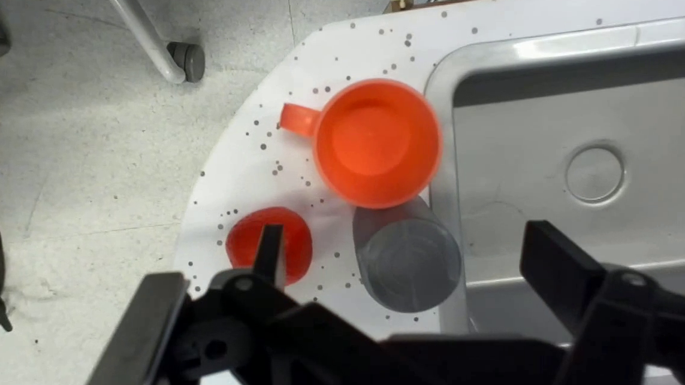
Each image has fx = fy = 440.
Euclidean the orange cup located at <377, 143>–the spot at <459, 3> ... 8 centimeters
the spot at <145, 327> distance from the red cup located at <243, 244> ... 13 centimeters
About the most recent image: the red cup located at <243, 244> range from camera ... 22 centimeters
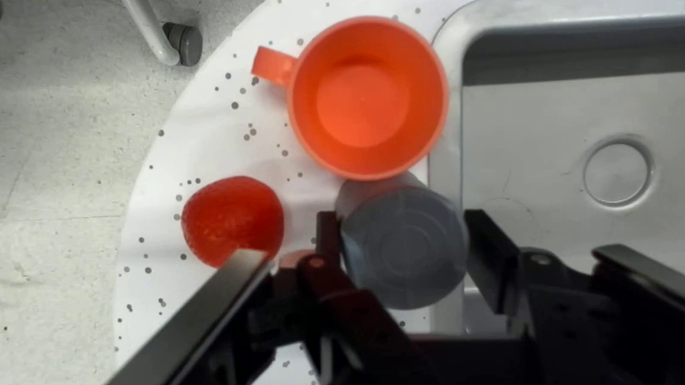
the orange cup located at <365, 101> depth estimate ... 19 centimeters
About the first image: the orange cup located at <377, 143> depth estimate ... 23 centimeters
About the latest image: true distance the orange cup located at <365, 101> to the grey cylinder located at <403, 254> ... 8 centimeters
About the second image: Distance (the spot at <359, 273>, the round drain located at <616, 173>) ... 20 centimeters
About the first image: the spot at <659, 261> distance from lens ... 32 centimeters
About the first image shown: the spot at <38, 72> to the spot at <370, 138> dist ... 81 centimeters
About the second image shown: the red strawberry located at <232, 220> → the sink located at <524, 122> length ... 18 centimeters
